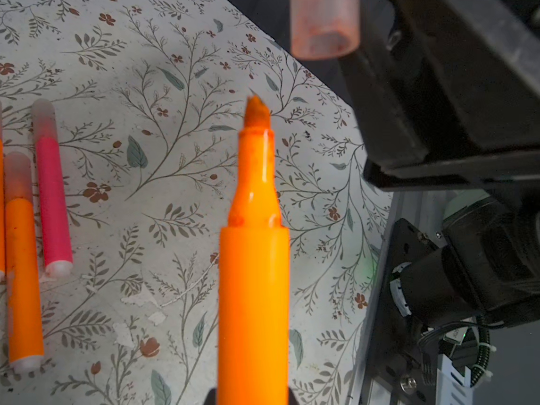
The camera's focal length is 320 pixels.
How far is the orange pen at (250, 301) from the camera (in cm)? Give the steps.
True span ≈ 1.4 cm
Edge pixels: (219, 301), (288, 302)
Span in the image = √((288 − 219)² + (302 − 301)²) = 69 px
Depth = focal length × true span ÷ span in the image = 320 × 1.4 ÷ 69 = 6.5 cm
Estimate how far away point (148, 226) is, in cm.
24.9
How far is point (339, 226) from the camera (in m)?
0.35
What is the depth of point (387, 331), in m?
0.30
